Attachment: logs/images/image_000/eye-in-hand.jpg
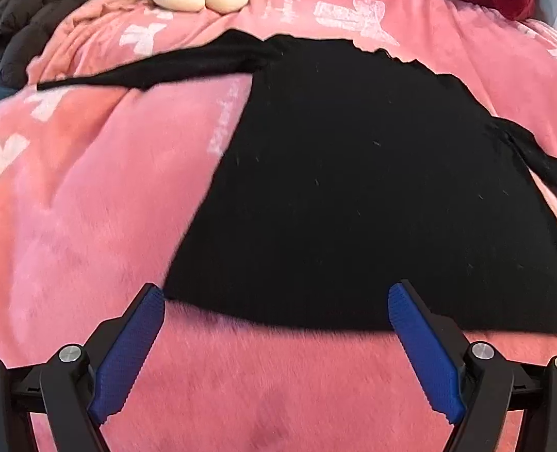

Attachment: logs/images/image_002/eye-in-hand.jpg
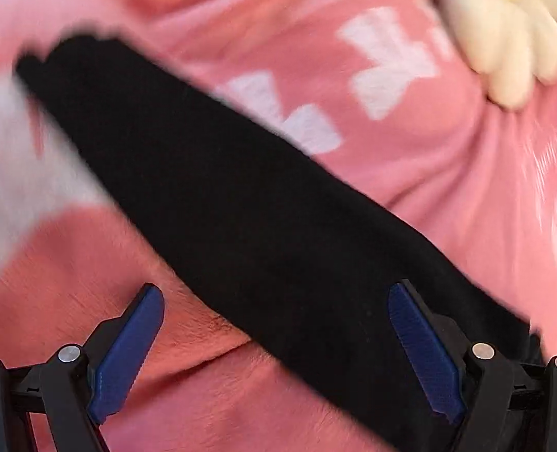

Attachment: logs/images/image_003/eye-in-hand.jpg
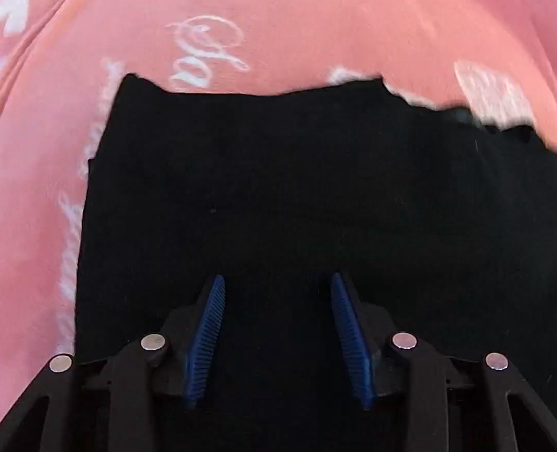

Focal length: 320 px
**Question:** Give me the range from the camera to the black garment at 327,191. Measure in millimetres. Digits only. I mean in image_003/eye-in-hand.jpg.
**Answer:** 147

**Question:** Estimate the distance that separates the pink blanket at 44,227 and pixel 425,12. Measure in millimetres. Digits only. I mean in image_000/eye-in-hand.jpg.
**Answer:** 1068

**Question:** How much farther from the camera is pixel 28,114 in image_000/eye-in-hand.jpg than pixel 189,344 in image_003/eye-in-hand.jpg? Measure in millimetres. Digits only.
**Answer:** 242

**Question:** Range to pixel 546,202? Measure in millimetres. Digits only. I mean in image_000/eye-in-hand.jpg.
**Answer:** 303

